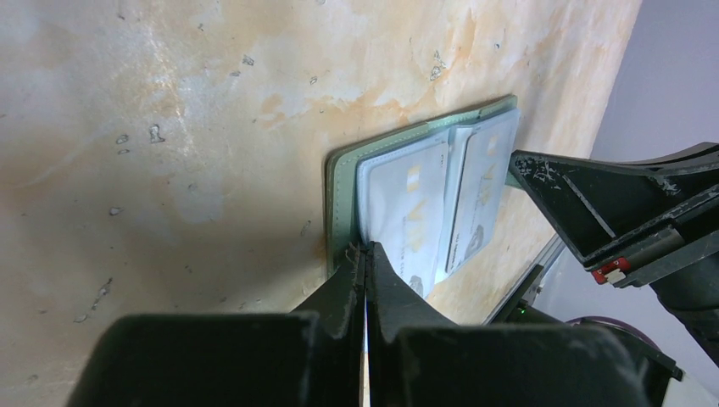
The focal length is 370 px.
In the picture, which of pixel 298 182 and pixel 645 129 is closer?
pixel 298 182

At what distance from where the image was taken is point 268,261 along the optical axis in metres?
0.12

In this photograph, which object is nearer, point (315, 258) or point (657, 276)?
point (315, 258)

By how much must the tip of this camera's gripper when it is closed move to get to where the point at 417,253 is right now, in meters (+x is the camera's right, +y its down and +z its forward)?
(0.026, 0.006, 0.032)

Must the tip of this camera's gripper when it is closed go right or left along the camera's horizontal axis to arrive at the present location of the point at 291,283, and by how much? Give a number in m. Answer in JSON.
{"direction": "left", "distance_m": 0.027}

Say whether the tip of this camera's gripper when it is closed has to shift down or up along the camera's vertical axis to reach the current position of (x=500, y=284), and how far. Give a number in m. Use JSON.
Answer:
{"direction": "down", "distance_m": 0.065}

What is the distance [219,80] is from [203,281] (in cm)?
5.5

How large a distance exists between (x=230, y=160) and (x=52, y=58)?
1.61 inches

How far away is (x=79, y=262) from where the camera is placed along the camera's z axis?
78mm

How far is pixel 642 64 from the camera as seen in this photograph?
1.633ft

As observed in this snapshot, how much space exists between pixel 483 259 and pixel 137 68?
0.28 meters

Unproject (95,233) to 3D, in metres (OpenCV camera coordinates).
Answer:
(-0.059, 0.007, 0.079)

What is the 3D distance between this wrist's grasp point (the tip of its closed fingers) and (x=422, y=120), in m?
0.06

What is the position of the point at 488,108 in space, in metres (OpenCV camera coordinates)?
(0.068, -0.053, 0.201)

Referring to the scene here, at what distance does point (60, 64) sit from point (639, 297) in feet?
2.64

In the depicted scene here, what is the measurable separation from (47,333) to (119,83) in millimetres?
56

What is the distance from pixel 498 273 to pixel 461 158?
0.700 feet

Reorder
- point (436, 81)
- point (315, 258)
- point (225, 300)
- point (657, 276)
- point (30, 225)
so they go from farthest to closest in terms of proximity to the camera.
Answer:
point (657, 276) → point (436, 81) → point (315, 258) → point (225, 300) → point (30, 225)

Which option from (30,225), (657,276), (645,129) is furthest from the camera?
(645,129)

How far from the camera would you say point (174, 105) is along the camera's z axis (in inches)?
3.23

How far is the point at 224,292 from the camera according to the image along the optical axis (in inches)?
4.36

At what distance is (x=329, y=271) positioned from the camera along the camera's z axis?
0.481 feet

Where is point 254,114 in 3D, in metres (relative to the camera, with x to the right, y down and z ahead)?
(-0.030, -0.024, 0.098)

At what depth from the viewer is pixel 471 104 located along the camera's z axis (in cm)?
19.1

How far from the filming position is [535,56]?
236mm

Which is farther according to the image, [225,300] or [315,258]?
[315,258]

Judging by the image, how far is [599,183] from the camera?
0.22 m
